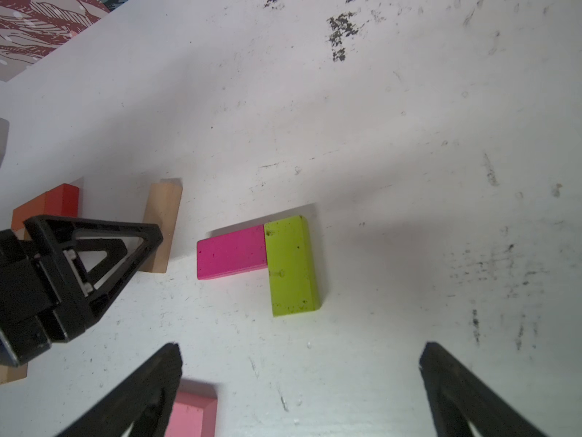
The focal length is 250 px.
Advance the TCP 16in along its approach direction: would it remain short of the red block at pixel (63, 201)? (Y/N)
N.
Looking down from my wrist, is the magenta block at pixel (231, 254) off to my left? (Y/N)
Y.
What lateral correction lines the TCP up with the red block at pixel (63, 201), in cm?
26.3cm to the left.
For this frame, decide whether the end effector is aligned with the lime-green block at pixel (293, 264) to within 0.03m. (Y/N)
Y.
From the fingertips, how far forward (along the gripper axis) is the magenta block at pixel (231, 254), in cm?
8.9cm.
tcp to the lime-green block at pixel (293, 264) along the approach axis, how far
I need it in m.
0.072m.
